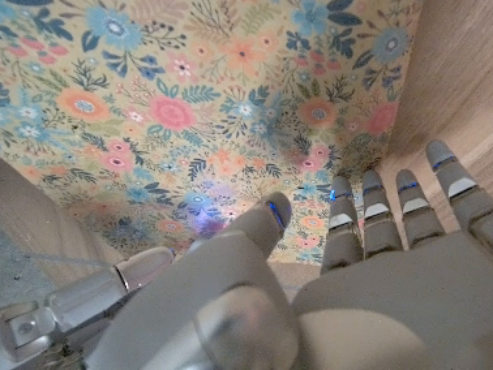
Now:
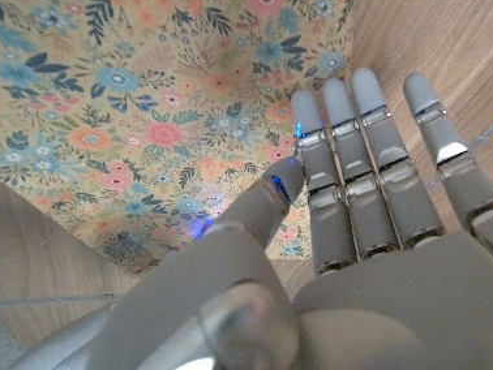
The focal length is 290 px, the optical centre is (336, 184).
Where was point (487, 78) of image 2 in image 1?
out of view
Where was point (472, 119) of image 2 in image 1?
out of view
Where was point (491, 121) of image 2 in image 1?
out of view
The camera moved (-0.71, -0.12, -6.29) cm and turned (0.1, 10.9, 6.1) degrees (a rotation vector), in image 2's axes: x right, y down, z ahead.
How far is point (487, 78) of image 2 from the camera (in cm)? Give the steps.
Match in image 1: out of view, so can't triangulate
Depth ≈ 24.8 cm
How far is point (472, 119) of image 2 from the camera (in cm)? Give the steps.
Match in image 1: out of view, so can't triangulate
Depth ≈ 28.5 cm
